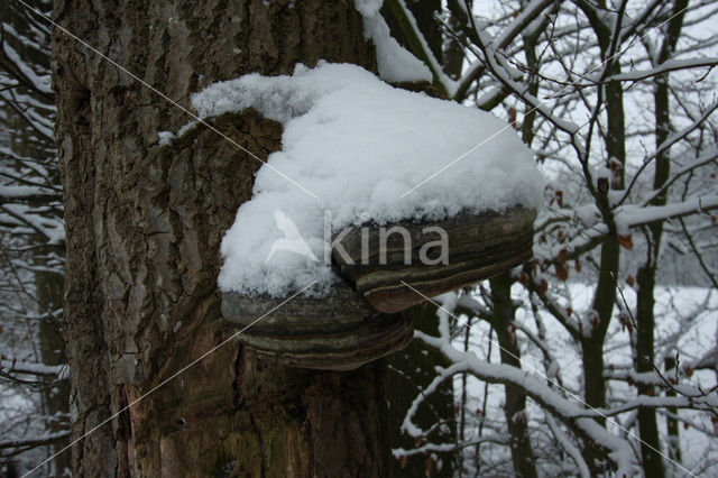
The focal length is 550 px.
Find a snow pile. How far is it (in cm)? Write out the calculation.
Pixel: (357, 168)
Endpoints: (239, 209), (518, 138)
Apparent size = √((518 − 239)² + (209 − 138)²) = 288 px
Real size ≈ 26.0 cm
Distance = focal length × real size / apparent size = 550 × 26.0 / 288 = 49.7 cm
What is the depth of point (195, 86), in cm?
54.6
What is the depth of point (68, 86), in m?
0.595
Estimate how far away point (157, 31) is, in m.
0.552
